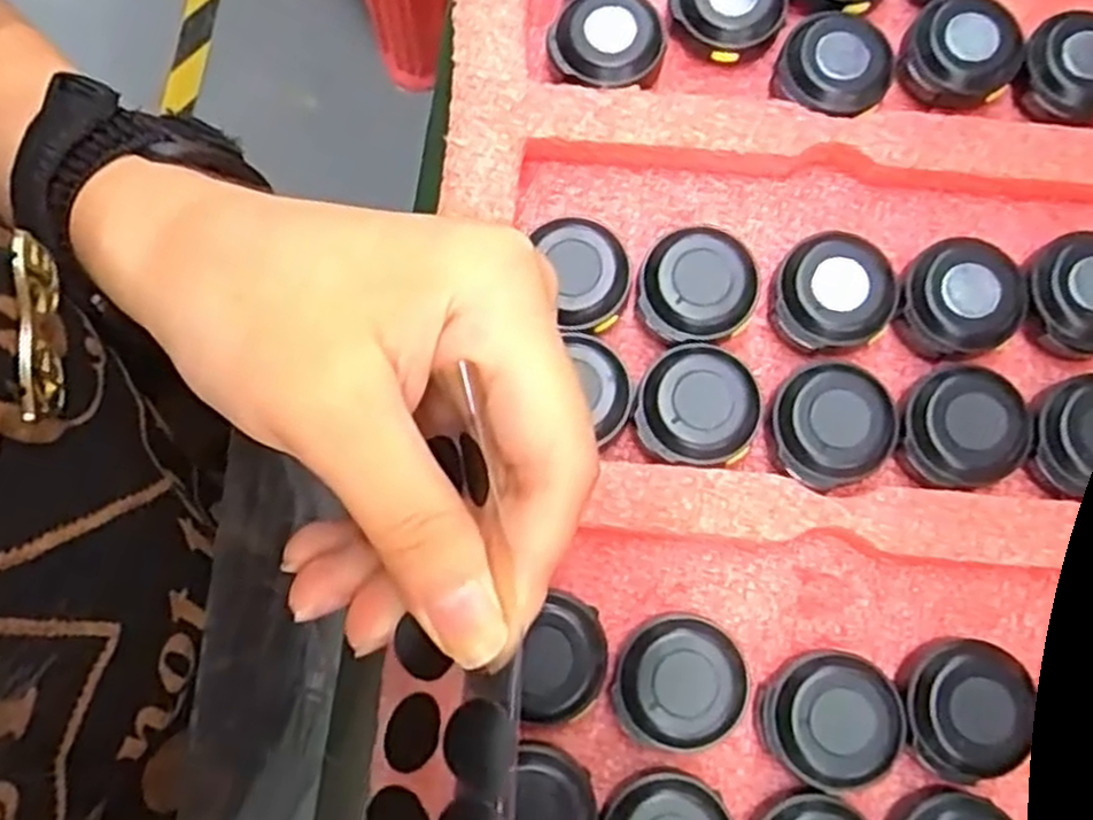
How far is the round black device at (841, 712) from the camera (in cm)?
19.7
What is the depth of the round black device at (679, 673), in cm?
19.9
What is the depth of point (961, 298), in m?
0.213
